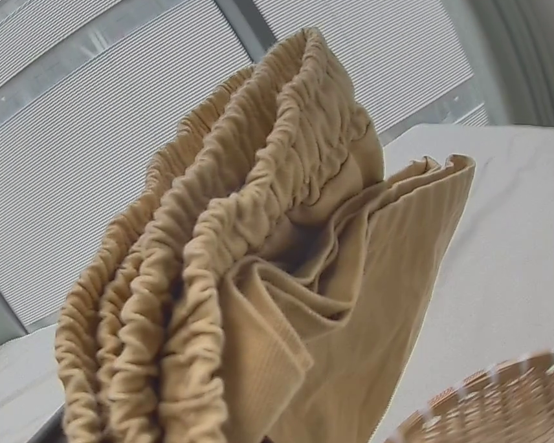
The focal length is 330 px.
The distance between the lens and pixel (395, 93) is 118.0 cm.
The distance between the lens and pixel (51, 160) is 101.4 cm.
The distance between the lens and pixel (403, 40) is 114.3 cm.
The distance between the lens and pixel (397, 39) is 113.7 cm.
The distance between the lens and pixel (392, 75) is 116.4 cm.
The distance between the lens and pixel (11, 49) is 87.2 cm.
